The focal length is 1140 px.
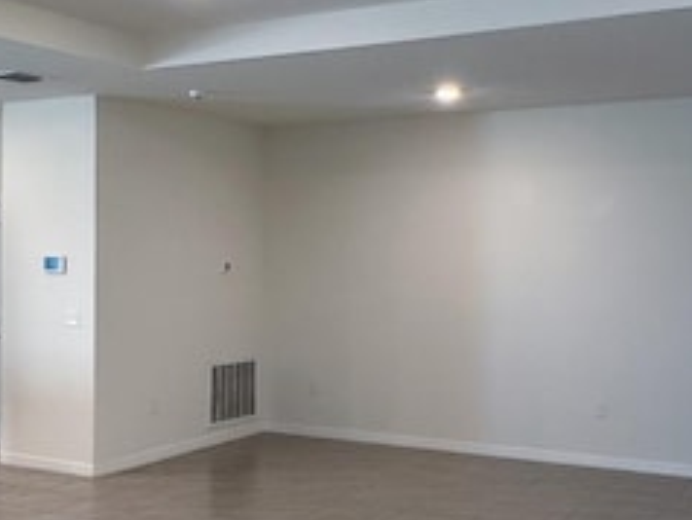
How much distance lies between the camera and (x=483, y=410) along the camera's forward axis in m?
9.09

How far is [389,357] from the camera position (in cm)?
945

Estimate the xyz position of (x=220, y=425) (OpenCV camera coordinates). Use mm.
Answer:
(-1038, 1360, 9272)

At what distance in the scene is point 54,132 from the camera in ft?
25.9

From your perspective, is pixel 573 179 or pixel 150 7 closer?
pixel 150 7

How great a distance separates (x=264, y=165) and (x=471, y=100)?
2.21 m

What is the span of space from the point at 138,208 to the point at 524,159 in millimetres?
2947

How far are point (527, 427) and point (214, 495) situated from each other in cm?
280

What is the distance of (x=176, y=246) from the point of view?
8.66 metres

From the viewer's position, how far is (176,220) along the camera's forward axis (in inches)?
341

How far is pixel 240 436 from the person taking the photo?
9508mm

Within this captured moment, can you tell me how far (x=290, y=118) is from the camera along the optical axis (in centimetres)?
918

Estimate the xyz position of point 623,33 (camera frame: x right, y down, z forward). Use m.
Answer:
(1.34, -1.11, 6.03)

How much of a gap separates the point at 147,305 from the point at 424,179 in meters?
2.50

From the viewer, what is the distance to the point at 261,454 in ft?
28.9

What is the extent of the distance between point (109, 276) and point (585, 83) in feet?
11.1

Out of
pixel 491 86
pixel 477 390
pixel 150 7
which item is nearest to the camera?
pixel 150 7

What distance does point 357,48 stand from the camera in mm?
6277

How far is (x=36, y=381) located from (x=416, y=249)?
10.6 feet

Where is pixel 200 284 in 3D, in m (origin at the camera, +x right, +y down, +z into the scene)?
(-1.17, 0.20, 8.98)

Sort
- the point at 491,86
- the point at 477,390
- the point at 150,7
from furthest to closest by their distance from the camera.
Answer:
the point at 477,390
the point at 491,86
the point at 150,7

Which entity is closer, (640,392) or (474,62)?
(474,62)
